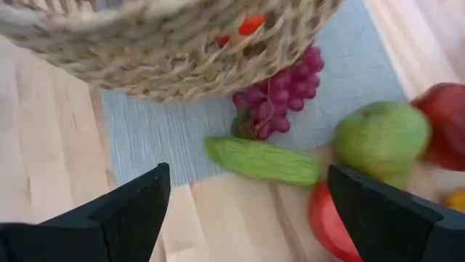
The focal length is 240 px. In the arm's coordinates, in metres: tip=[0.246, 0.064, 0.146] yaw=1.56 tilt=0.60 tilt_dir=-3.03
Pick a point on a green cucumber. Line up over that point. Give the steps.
Green cucumber: pixel (249, 157)
Where the gripper would land: (251, 181)
Offset right in the image ≈ -0.001 m
Offset up in the image ≈ 0.023 m
Image right, in the arm's axes = (cos(yaw), sin(yaw)) = (cos(1.56), sin(1.56)) = (0.011, 1.000)
Image up, in the arm's axes = (-sin(yaw), cos(yaw)) = (-1.000, 0.011)
Move = offset right × image right + offset up × image up = -0.001 × (0.011, 1.000) + 0.023 × (-1.000, 0.011) = (-0.023, -0.001) m
New position = tip + move = (0.246, 0.064) + (-0.023, -0.001) = (0.223, 0.063) m
Distance to move = √((-0.023)² + (-0.001)²) = 0.023 m
Lined up before moving (within 0.02 m)? 0.023 ≥ 0.02, so no
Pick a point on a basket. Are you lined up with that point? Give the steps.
Basket: pixel (136, 46)
Where the gripper would land: (251, 181)
Offset right in the image ≈ -0.058 m
Offset up in the image ≈ 0.062 m
Image right, in the arm's axes = (cos(yaw), sin(yaw)) = (cos(1.56), sin(1.56)) = (0.011, 1.000)
Image up, in the arm's axes = (-sin(yaw), cos(yaw)) = (-1.000, 0.011)
Move = offset right × image right + offset up × image up = -0.058 × (0.011, 1.000) + 0.062 × (-1.000, 0.011) = (-0.063, -0.057) m
New position = tip + move = (0.246, 0.064) + (-0.063, -0.057) = (0.183, 0.007) m
Distance to move = √((-0.063)² + (-0.057)²) = 0.085 m
Lined up (within 0.02 m)? 0.085 ≥ 0.02, so no
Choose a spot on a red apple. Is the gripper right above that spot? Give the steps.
Red apple: pixel (441, 102)
Where the gripper would land: (251, 181)
Offset right in the image ≈ 0.180 m
Offset up in the image ≈ 0.072 m
Image right, in the arm's axes = (cos(yaw), sin(yaw)) = (cos(1.56), sin(1.56)) = (0.011, 1.000)
Image up, in the arm's axes = (-sin(yaw), cos(yaw)) = (-1.000, 0.011)
Move = offset right × image right + offset up × image up = 0.180 × (0.011, 1.000) + 0.072 × (-1.000, 0.011) = (-0.070, 0.181) m
New position = tip + move = (0.246, 0.064) + (-0.070, 0.181) = (0.176, 0.245) m
Distance to move = √((-0.070)² + 0.181²) = 0.194 m
Lined up (within 0.02 m)? 0.194 ≥ 0.02, so no
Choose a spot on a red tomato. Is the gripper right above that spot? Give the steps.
Red tomato: pixel (330, 232)
Where the gripper would land: (251, 181)
Offset right in the image ≈ 0.065 m
Offset up in the image ≈ -0.042 m
Image right, in the arm's axes = (cos(yaw), sin(yaw)) = (cos(1.56), sin(1.56)) = (0.011, 1.000)
Image up, in the arm's axes = (-sin(yaw), cos(yaw)) = (-1.000, 0.011)
Move = offset right × image right + offset up × image up = 0.065 × (0.011, 1.000) + (-0.042) × (-1.000, 0.011) = (0.043, 0.065) m
New position = tip + move = (0.246, 0.064) + (0.043, 0.065) = (0.289, 0.129) m
Distance to move = √(0.043² + 0.065²) = 0.078 m
Lined up (within 0.02 m)? 0.078 ≥ 0.02, so no
